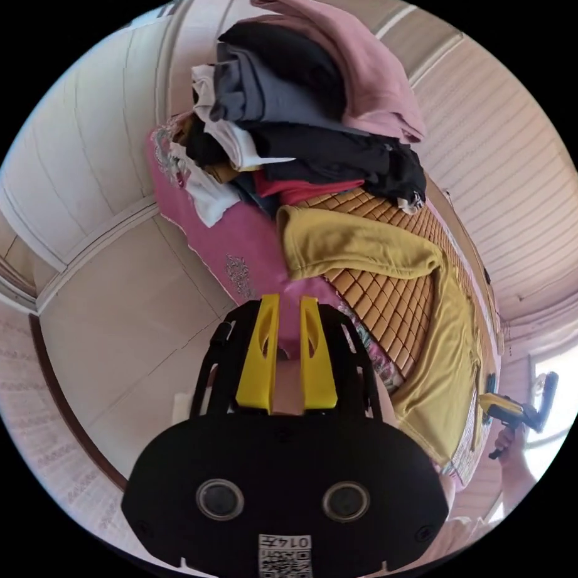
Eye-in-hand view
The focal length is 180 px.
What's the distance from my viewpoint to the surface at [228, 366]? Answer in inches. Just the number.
3

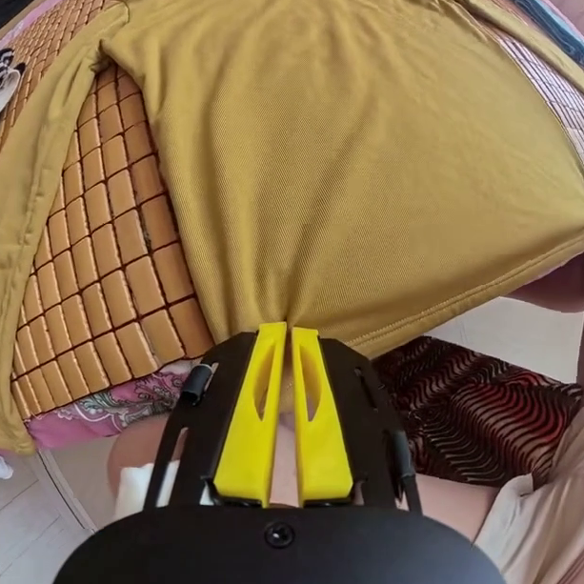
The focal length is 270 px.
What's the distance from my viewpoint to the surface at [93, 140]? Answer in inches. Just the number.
7

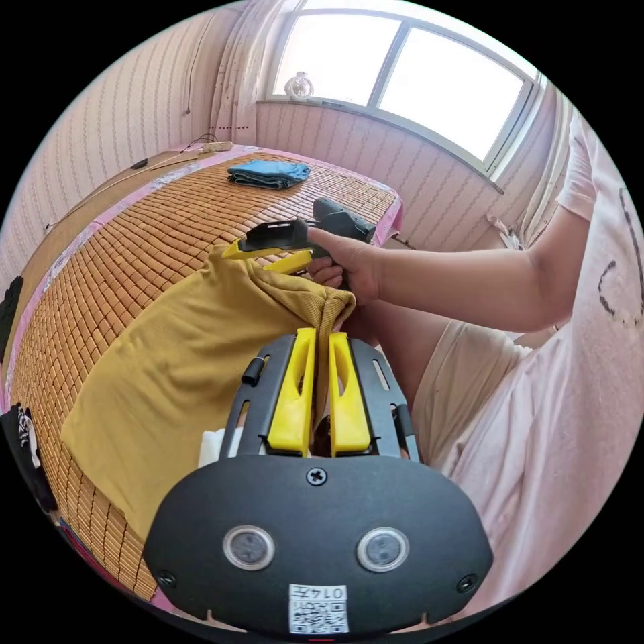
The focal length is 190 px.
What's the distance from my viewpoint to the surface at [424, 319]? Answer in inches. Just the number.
10

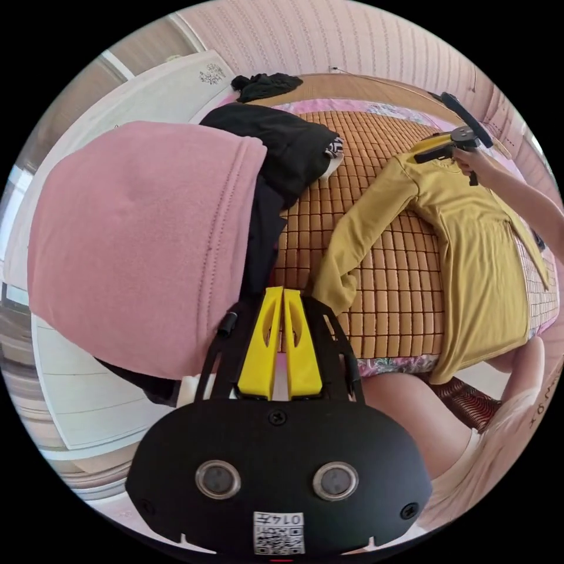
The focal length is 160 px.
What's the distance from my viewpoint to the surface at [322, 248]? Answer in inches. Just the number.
10

